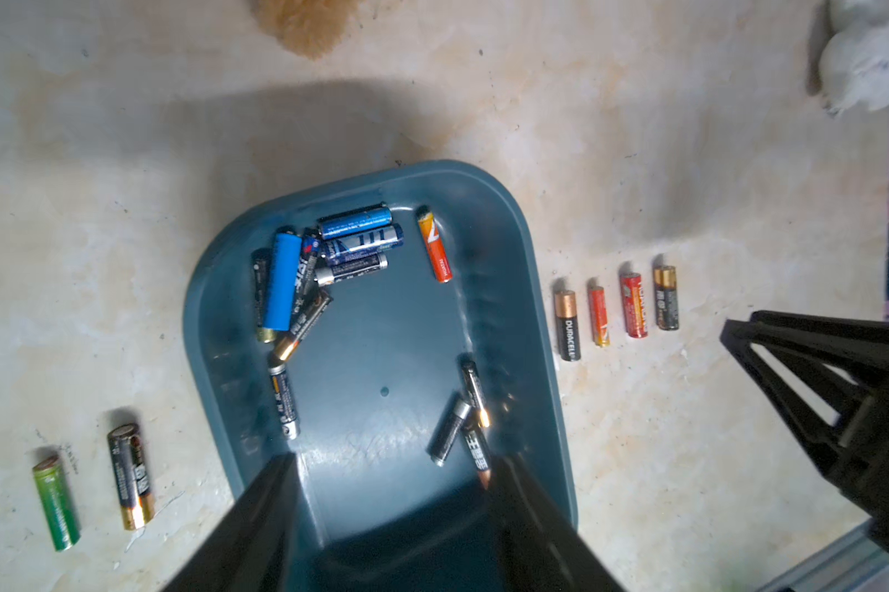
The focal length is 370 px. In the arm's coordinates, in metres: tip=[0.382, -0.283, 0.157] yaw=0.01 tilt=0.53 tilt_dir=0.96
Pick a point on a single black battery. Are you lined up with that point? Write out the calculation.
Single black battery: at (285, 399)
Going straight down, the gripper lands at: (330, 340)
Error right in the image ≈ -0.027 m
Error up in the image ≈ -0.029 m
Image right, in the arm's axes = (cos(yaw), sin(yaw)) = (cos(0.01), sin(0.01)) = (1.000, 0.010)
Image up, in the arm's axes = (-sin(yaw), cos(yaw)) = (-0.010, 1.000)
Move = error right × image right + error up × image up = -0.027 × (1.000, 0.010) + (-0.029) × (-0.010, 1.000) = (-0.027, -0.029) m
New position = tip + move = (0.382, -0.283) + (-0.027, -0.029) = (0.355, -0.312) m
Length of the move = √((-0.027)² + (-0.029)²) = 0.040 m
Lined up (within 0.02 m)? 0.040 ≥ 0.02, so no
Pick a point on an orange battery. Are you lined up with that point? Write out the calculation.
Orange battery: at (434, 245)
Going straight down, the gripper lands at: (330, 340)
Error right in the image ≈ 0.064 m
Error up in the image ≈ 0.053 m
Image right, in the arm's axes = (cos(yaw), sin(yaw)) = (cos(0.01), sin(0.01)) = (1.000, 0.010)
Image up, in the arm's axes = (-sin(yaw), cos(yaw)) = (-0.010, 1.000)
Move = error right × image right + error up × image up = 0.064 × (1.000, 0.010) + 0.053 × (-0.010, 1.000) = (0.063, 0.054) m
New position = tip + move = (0.382, -0.283) + (0.063, 0.054) = (0.445, -0.229) m
Length of the move = √(0.063² + 0.054²) = 0.083 m
Lined up (within 0.02 m)? 0.083 ≥ 0.02, so no
